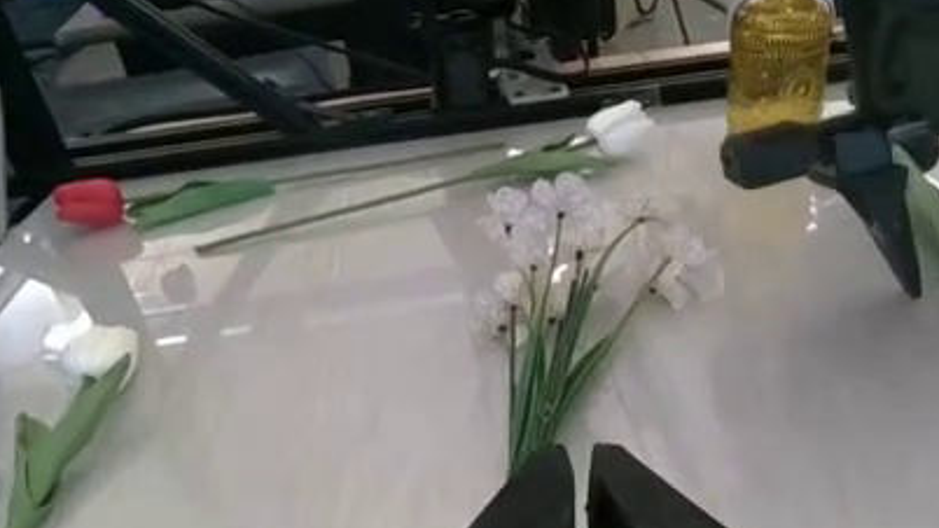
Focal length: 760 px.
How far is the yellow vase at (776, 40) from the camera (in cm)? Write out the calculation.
Physical size ≈ 6.0 cm
Opposite edges: (731, 38), (827, 43)
Size in the image = √((827 − 731)² + (43 − 38)²) = 96 px
Distance from the camera = focal length × physical size ÷ size in the image = 760 × 6.0 ÷ 96 = 47.5 cm
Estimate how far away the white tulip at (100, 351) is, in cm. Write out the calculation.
Physical size ≈ 3.6 cm
Opposite edges: (69, 344), (137, 360)
Size in the image = √((137 − 69)² + (360 − 344)²) = 70 px
Distance from the camera = focal length × physical size ÷ size in the image = 760 × 3.6 ÷ 70 = 39.1 cm
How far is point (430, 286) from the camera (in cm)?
44.2
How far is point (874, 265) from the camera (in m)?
0.408
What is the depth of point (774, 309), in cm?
38.3
